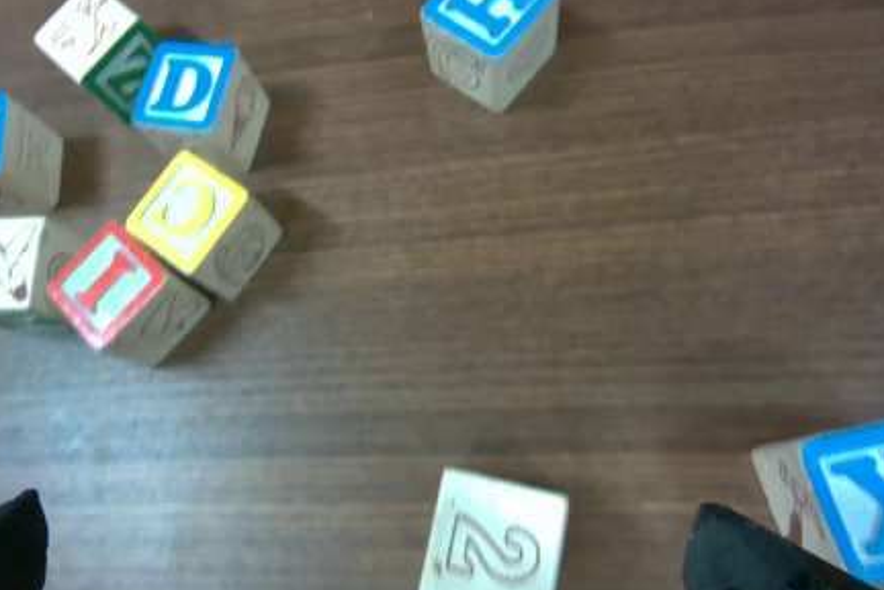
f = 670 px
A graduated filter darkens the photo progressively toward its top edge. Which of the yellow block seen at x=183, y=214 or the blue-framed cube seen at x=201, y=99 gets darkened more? The blue-framed cube.
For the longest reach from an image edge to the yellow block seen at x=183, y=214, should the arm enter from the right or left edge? Right.
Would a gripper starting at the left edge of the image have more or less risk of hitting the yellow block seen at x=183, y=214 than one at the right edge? More.
